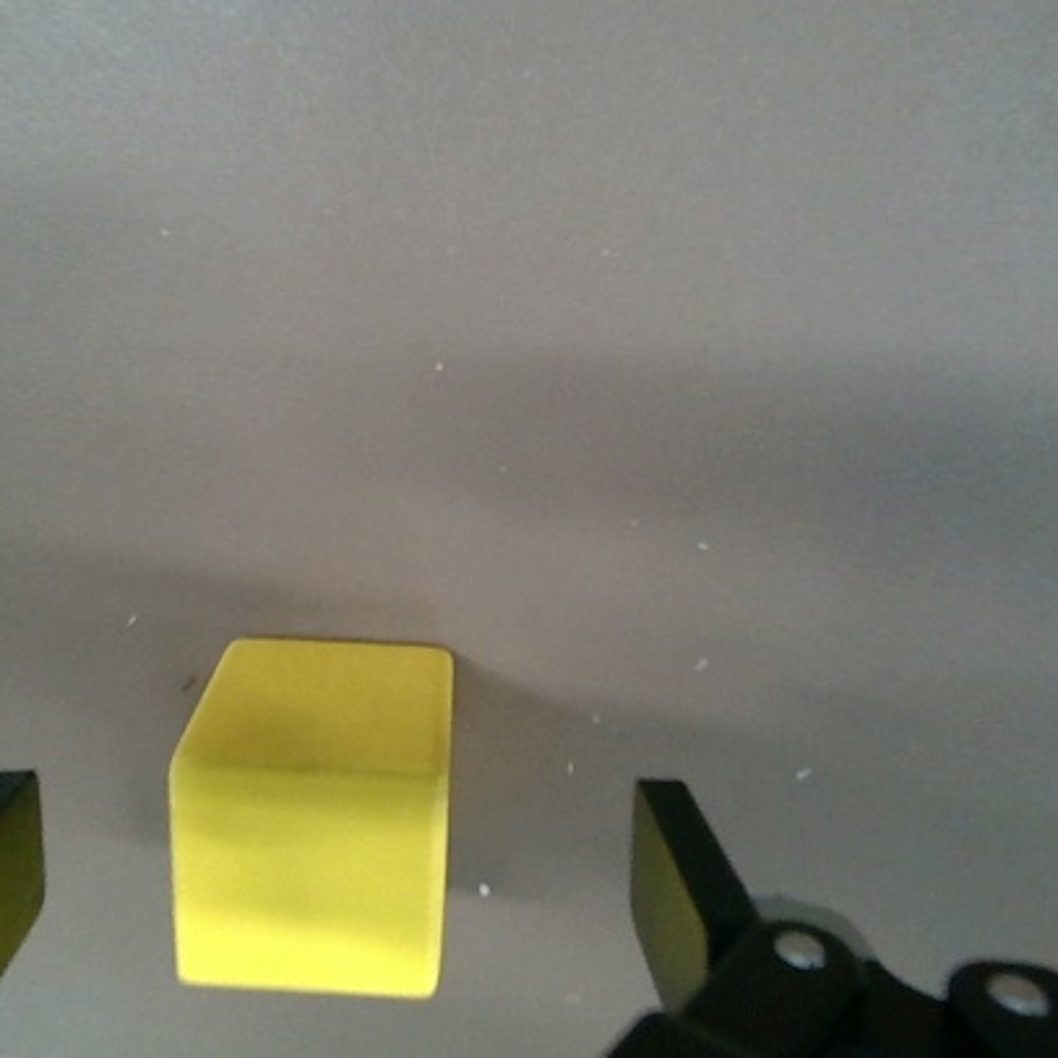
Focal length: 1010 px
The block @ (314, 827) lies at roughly 17.6 centimetres from the camera.
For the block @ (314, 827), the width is 4.9 centimetres.
